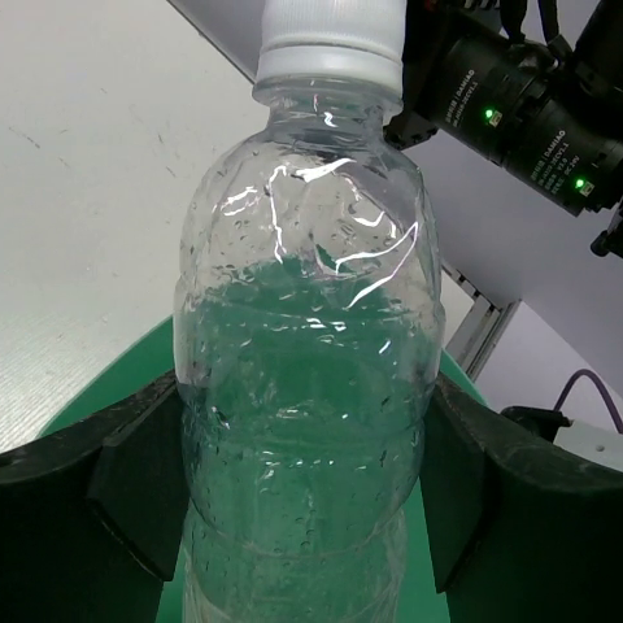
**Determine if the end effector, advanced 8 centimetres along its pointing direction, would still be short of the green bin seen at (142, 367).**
No.

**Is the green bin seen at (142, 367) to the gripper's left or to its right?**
I'm going with left.

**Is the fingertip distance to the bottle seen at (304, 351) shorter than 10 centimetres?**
Yes.

